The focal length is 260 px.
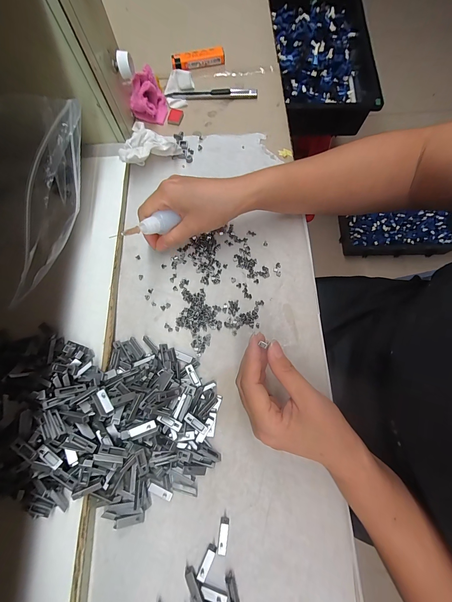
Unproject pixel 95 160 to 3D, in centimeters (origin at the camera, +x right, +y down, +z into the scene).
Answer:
(-16.7, -18.1, 33.1)

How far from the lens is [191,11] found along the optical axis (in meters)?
0.503

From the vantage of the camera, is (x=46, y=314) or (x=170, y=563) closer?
(x=170, y=563)

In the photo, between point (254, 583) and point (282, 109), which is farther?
point (282, 109)

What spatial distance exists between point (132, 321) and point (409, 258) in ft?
3.776

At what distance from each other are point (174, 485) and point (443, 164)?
0.388 metres

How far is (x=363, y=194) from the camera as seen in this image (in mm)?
275

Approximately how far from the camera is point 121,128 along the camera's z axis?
0.334 m

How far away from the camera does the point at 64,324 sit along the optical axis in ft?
0.893

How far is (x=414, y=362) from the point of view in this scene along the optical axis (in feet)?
0.719

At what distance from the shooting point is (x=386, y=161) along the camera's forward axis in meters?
0.258

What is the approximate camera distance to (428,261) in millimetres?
1029

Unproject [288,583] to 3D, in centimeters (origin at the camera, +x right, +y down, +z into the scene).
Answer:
(5.3, 23.8, 21.8)

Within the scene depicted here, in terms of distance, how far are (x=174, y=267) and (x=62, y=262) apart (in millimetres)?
123

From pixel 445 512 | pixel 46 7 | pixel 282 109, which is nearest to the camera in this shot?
pixel 445 512

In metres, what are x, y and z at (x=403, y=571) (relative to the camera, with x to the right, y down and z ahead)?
(0.145, 0.220, 0.210)

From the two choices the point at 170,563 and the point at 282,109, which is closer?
the point at 170,563

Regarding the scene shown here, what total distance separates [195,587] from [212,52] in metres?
0.638

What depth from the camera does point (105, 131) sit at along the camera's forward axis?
0.323 meters

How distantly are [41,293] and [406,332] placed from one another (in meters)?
0.368

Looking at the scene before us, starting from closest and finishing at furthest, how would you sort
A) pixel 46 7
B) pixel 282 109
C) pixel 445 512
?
pixel 445 512
pixel 46 7
pixel 282 109

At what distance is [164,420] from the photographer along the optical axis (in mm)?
235

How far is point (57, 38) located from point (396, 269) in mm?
1197
